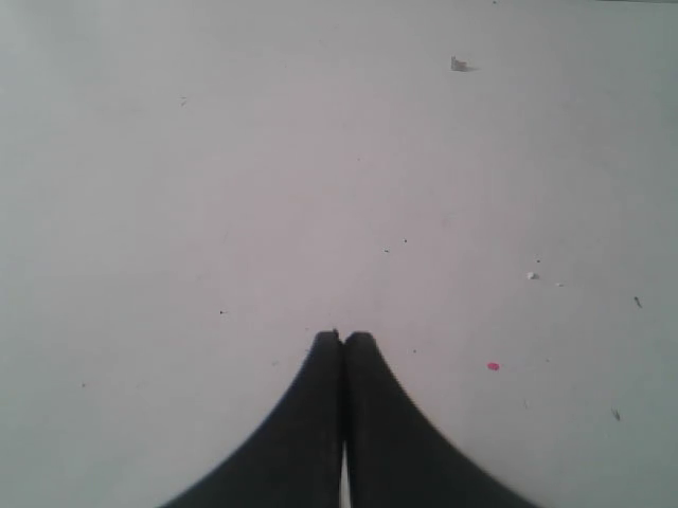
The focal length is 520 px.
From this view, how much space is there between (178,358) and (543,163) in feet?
0.94

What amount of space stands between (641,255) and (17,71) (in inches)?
22.91

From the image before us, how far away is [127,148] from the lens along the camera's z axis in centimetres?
42.3

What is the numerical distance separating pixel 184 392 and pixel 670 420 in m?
0.23

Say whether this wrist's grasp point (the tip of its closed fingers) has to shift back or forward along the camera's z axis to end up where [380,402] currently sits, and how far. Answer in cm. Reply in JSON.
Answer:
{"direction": "back", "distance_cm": 3.5}

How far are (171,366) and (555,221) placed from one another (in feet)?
0.82

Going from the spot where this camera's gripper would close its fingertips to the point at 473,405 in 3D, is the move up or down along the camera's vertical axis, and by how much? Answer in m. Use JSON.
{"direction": "down", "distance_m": 0.051}

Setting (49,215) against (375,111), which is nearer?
(49,215)

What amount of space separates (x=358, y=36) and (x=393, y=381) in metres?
0.54

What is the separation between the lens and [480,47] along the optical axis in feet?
1.79

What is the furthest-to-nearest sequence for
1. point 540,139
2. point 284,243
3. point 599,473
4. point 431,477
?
point 540,139
point 284,243
point 599,473
point 431,477

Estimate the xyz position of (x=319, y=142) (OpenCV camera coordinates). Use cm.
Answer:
(-1.4, -7.2, 42.2)

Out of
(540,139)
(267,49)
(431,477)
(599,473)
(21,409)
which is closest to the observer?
(431,477)

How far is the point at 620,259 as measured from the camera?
316mm

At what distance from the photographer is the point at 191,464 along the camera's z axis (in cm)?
23.2

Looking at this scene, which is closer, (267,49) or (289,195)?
(289,195)

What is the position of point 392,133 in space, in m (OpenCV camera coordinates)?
(0.045, -0.080, 0.427)

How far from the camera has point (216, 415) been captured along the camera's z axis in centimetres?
24.8

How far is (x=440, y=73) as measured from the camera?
0.51 metres

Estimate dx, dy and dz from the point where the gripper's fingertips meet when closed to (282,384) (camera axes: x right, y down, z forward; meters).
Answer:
(-0.029, 0.044, 0.139)

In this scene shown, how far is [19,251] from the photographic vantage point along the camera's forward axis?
13.22 inches

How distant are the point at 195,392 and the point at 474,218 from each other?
203 millimetres

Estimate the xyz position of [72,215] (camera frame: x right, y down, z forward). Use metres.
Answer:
(-0.182, -0.011, 0.361)

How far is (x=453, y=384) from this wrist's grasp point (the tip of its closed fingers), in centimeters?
15.3

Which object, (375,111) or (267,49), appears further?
(267,49)

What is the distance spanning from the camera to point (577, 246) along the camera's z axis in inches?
12.79

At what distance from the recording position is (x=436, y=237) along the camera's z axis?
33.3 cm
